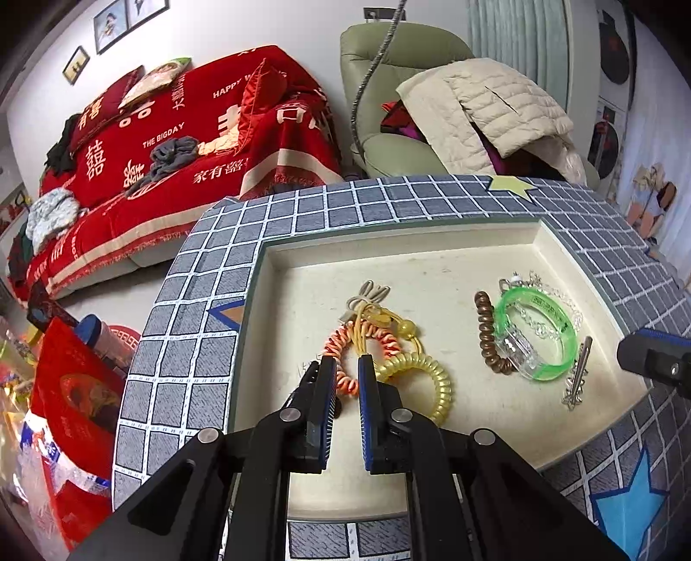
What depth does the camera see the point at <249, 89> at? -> 72.2 centimetres.
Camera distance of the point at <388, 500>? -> 11.5 centimetres.
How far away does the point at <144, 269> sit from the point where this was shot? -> 119.2 centimetres.
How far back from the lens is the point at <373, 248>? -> 24.0 centimetres.
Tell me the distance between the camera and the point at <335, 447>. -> 13.9 centimetres.
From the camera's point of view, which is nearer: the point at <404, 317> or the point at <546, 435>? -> The point at <546, 435>.
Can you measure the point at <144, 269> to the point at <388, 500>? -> 162.9 centimetres.
